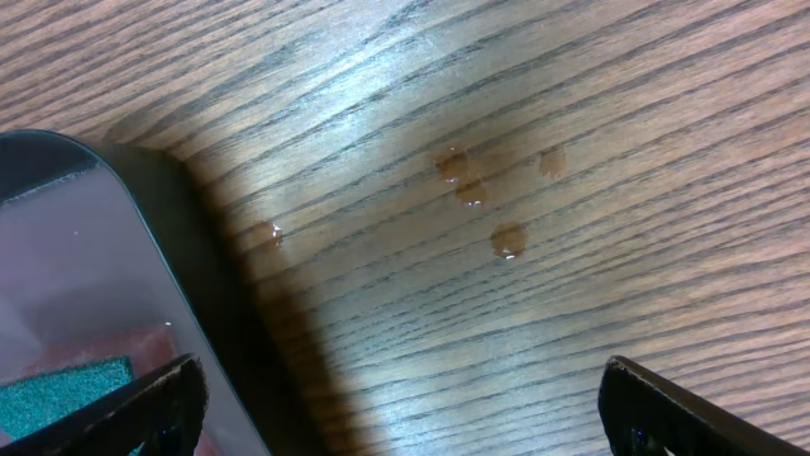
1. remaining fingertip advance to the sponge located at (63, 393) in cm?
2.6 cm
2. how far should the hand go to the side and up or down to be in front of the sponge located at (63, 393)
(in cm)
Left 11.1 cm and down 3.4 cm
